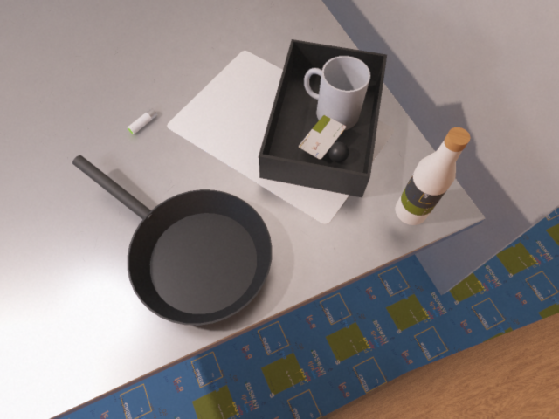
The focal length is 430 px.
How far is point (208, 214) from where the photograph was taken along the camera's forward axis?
0.78 metres

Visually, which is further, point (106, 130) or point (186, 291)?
point (106, 130)

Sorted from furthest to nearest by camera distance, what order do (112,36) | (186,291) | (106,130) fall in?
1. (112,36)
2. (106,130)
3. (186,291)

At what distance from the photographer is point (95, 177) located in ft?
2.45

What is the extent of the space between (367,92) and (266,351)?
1.05 m

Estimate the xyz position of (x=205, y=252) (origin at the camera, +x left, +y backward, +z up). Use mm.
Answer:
(130, -749, -76)

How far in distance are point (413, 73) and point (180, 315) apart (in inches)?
40.48

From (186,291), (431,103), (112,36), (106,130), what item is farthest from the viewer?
(431,103)

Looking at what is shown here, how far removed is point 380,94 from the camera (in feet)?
2.70

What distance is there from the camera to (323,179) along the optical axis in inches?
30.57

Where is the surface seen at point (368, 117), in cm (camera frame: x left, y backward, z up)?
(-18.5, -88.8, 19.2)

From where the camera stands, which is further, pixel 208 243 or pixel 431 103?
pixel 431 103

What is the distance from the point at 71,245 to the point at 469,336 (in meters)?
1.44

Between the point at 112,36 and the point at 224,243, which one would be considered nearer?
the point at 224,243

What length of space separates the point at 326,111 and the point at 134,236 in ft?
1.41

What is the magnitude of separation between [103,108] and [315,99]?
44.9 cm

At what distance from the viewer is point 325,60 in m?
0.91

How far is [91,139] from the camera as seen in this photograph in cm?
86.1

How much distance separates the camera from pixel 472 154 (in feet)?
3.92

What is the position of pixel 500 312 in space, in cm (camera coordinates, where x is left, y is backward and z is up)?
(-85.9, -164.9, -40.2)

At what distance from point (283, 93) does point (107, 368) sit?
0.60 metres

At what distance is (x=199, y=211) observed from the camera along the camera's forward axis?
781mm

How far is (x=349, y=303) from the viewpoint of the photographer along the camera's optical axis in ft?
5.45
